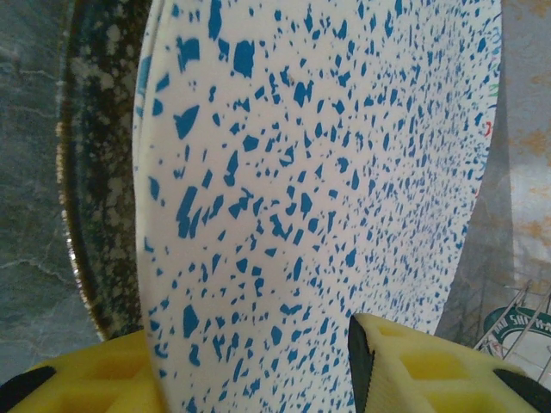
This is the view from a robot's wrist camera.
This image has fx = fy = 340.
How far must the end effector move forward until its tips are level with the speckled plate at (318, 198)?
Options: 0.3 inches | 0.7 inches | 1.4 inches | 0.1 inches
1.4 inches

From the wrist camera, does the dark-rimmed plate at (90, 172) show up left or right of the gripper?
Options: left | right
left

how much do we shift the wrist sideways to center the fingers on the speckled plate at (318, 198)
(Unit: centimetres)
Right: 1.4 centimetres.

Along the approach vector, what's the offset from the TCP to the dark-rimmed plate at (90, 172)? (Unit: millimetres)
7 millimetres.

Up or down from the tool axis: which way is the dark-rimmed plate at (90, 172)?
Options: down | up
up

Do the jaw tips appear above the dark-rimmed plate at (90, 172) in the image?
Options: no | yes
no

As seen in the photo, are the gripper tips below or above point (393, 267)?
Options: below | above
below

